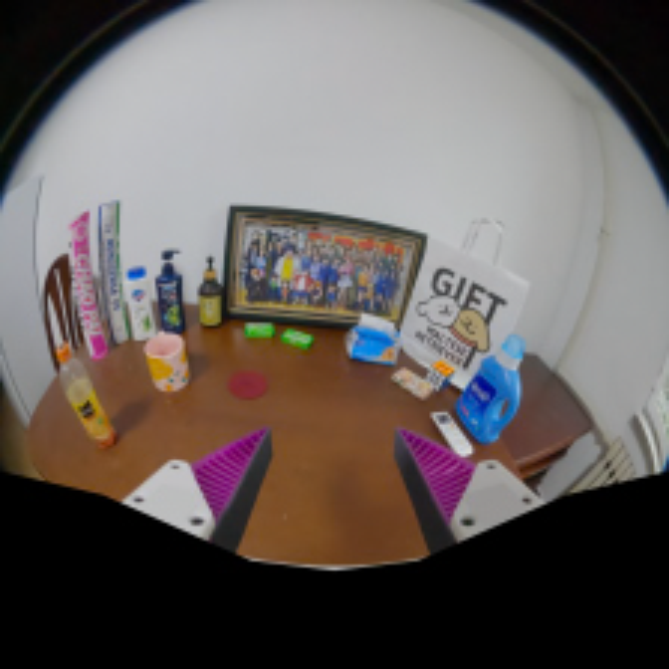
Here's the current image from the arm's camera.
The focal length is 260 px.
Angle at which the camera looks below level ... 29 degrees
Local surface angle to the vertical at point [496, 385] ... 5 degrees
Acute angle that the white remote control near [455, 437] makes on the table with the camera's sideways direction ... 71 degrees
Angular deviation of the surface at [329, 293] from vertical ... 9 degrees
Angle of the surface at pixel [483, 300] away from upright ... 2 degrees
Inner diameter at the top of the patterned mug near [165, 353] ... 87 millimetres
